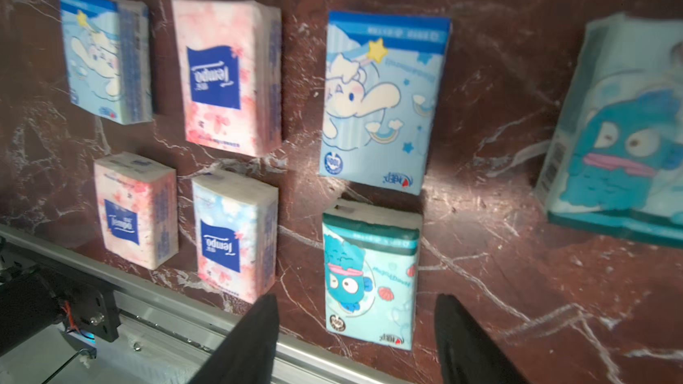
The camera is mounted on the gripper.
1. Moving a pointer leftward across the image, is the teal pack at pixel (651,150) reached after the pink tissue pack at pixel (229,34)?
no
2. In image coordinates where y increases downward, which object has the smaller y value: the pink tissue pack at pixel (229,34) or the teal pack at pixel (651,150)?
the pink tissue pack
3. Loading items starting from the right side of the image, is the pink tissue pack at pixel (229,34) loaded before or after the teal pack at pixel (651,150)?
after
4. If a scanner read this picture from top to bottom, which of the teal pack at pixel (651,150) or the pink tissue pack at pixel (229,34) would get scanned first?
the pink tissue pack
